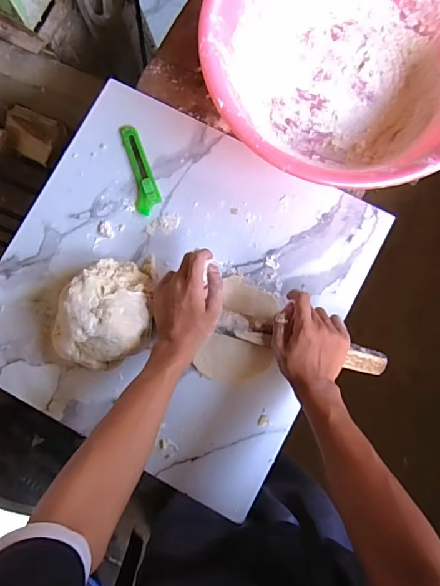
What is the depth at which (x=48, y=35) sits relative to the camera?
88.0cm

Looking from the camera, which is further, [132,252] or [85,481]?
[132,252]

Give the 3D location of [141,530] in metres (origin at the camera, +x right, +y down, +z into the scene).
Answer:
(-0.136, 0.412, 0.730)

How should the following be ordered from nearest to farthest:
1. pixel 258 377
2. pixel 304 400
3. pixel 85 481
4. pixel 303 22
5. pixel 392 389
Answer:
pixel 85 481 < pixel 304 400 < pixel 258 377 < pixel 303 22 < pixel 392 389

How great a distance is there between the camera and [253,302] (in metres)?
0.596

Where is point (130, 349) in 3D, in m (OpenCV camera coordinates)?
(-0.120, 0.076, 0.563)

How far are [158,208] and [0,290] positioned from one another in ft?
0.871

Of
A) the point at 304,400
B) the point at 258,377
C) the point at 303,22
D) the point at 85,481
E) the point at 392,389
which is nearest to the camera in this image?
the point at 85,481

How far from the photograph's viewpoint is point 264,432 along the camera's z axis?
590 millimetres

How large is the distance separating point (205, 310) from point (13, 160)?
781mm

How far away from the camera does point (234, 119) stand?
1.746 feet

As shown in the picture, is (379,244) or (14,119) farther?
(14,119)

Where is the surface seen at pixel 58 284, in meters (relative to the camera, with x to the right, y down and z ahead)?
(-0.241, -0.013, 0.628)

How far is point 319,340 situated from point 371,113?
0.377 meters

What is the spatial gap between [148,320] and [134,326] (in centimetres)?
2.2

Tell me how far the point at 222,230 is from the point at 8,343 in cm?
35.9

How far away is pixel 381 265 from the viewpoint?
1.395m

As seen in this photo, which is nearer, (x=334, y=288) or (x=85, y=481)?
(x=85, y=481)

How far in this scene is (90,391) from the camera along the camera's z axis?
24.06 inches

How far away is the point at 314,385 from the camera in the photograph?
0.524 m

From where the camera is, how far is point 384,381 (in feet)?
4.966

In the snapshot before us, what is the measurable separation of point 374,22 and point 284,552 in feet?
2.580

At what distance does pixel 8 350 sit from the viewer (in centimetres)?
62.4
